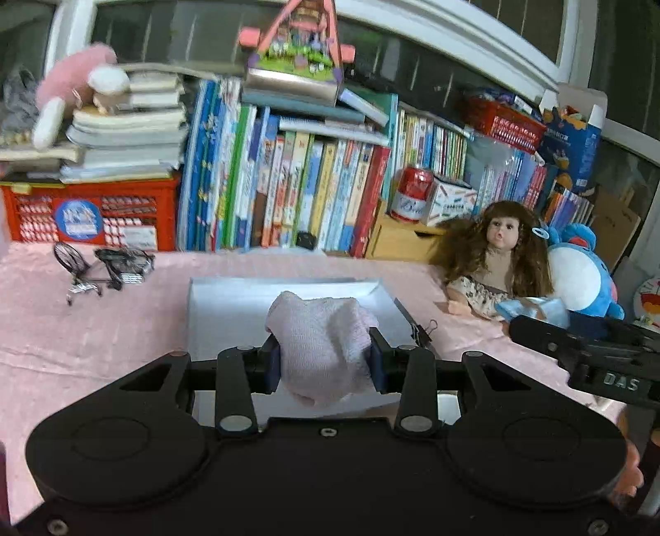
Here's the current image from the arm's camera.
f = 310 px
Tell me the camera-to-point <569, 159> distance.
About 0.618 m from the camera.
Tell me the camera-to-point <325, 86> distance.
About 0.481 m from the camera.
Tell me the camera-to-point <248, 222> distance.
About 0.551 m from the camera.
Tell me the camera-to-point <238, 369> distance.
About 0.084 m from the camera.
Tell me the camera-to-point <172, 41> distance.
About 0.538 m from the camera.
